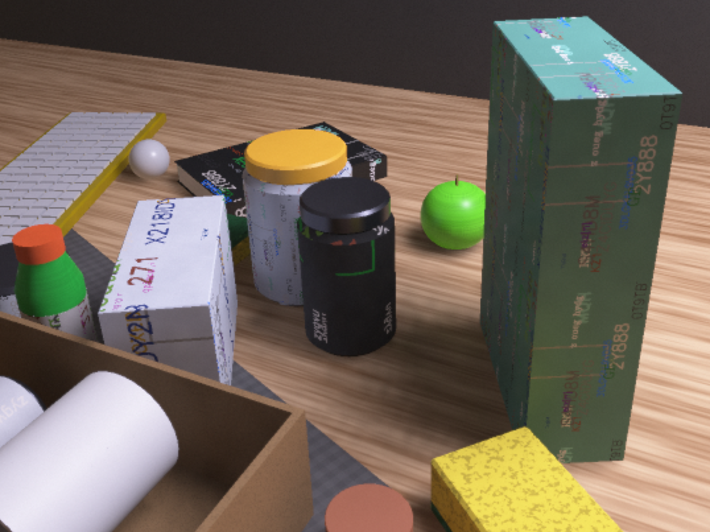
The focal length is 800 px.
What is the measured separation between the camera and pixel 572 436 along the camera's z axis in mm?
469

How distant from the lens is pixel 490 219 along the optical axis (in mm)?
538

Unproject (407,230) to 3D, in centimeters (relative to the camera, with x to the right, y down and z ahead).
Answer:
(4.8, -3.3, 73.4)

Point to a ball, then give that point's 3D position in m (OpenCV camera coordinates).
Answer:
(148, 159), at (-0.216, -0.112, 0.825)

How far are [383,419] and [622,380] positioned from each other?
151 mm

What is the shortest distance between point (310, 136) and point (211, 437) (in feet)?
0.852

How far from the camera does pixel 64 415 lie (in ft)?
1.309

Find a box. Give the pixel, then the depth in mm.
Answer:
(174, 288), 479 mm

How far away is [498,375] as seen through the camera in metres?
0.542

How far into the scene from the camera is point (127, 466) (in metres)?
0.398

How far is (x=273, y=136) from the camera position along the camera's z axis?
620 millimetres

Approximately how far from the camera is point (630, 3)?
0.893m

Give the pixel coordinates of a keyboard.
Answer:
(37, 186)

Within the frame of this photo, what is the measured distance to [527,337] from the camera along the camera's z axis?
448mm

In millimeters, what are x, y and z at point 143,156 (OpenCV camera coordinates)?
(-221, -115, 825)
